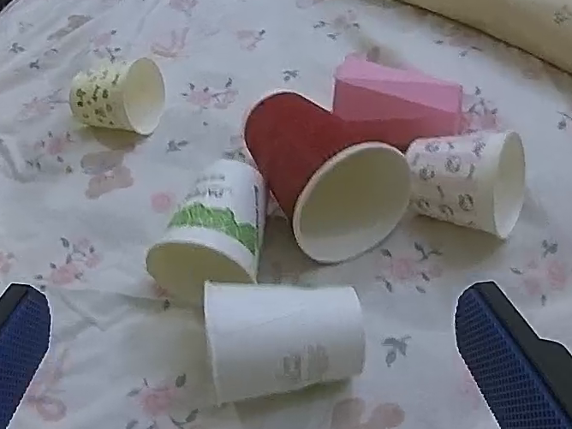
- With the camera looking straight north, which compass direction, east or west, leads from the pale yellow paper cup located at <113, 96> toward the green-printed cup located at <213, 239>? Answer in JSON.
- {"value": "east"}
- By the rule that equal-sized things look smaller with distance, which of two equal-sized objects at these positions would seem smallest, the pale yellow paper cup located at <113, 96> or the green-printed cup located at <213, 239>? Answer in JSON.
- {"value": "the pale yellow paper cup"}
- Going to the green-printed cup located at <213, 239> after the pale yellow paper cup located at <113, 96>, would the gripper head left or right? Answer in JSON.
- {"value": "right"}
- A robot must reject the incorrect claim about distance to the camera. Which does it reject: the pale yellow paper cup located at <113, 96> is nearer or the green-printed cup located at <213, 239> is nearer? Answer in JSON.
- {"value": "the pale yellow paper cup is nearer"}
